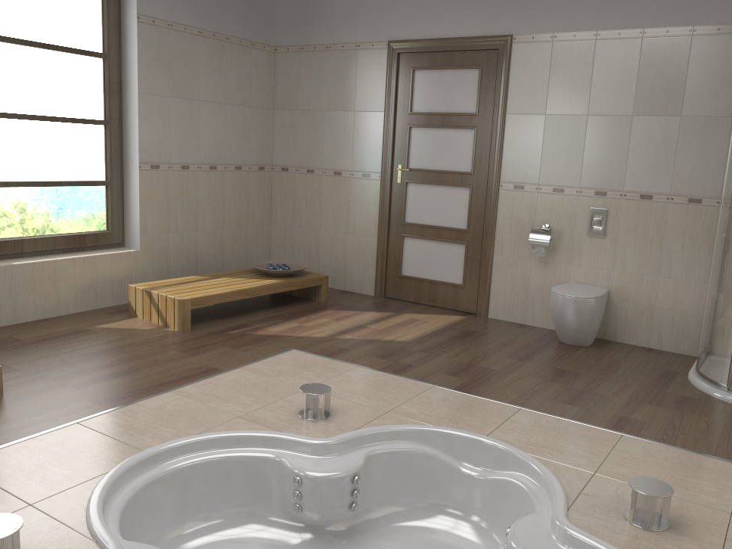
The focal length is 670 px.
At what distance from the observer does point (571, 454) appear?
2.89m

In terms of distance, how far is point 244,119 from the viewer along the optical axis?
5.94 meters

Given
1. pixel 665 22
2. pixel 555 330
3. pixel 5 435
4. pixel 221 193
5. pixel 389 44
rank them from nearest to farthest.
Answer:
pixel 5 435
pixel 665 22
pixel 555 330
pixel 389 44
pixel 221 193

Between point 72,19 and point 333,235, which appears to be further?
point 333,235

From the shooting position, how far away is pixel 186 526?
278 cm

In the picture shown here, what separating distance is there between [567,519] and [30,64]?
4.28 metres

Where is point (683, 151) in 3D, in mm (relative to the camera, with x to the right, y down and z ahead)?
(2079, -805, 4379)

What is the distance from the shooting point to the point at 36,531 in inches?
84.1

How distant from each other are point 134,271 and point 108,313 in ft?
1.52

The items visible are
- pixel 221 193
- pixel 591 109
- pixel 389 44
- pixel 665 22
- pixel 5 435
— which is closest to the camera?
pixel 5 435

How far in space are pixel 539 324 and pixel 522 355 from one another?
2.66 ft

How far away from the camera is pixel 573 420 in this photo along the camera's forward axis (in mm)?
3279

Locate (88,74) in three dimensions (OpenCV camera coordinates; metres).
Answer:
(-1.99, -1.44, 4.84)

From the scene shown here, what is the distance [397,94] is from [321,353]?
8.05 ft

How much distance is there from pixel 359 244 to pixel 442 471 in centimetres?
313

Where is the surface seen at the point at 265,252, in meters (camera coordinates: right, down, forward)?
(-0.96, -0.21, 6.41)

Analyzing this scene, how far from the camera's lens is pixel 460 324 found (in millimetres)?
5050

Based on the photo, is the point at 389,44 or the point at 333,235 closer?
the point at 389,44

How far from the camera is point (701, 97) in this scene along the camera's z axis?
14.1ft

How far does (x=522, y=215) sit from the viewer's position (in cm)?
504

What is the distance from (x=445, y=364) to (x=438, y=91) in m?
2.38

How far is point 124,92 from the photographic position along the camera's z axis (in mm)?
5069

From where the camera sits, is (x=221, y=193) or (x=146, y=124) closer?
(x=146, y=124)
